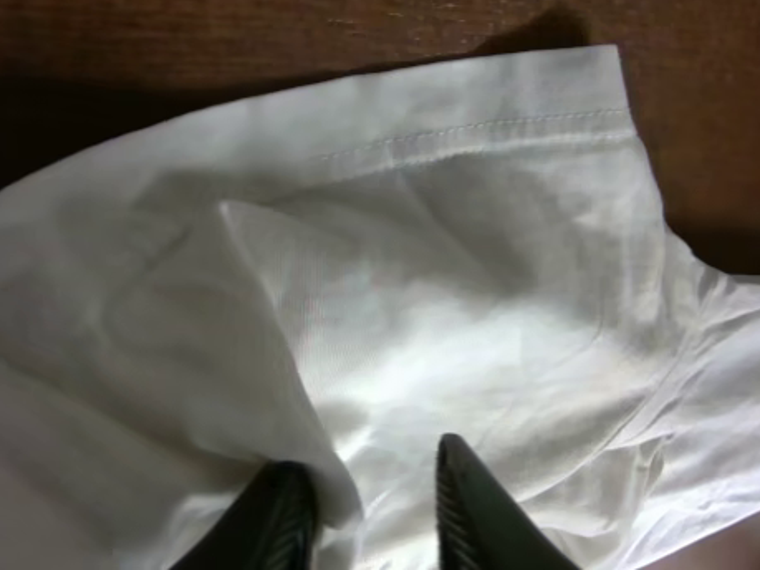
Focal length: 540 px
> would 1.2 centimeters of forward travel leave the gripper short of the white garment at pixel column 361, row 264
yes
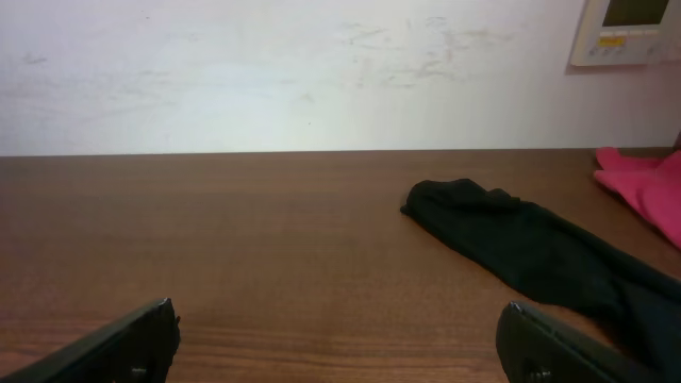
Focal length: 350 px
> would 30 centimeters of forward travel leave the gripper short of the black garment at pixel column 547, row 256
no
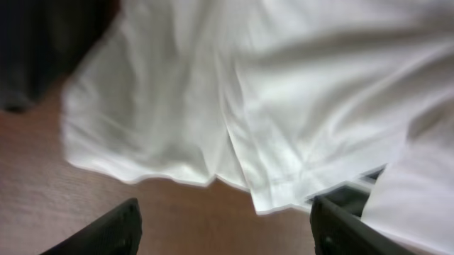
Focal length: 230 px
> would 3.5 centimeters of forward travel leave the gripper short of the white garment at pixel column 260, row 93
yes
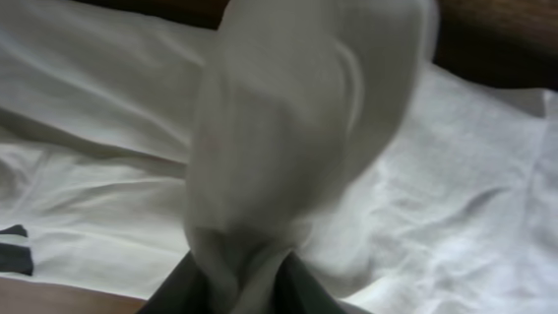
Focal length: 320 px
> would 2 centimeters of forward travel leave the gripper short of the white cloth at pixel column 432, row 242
yes
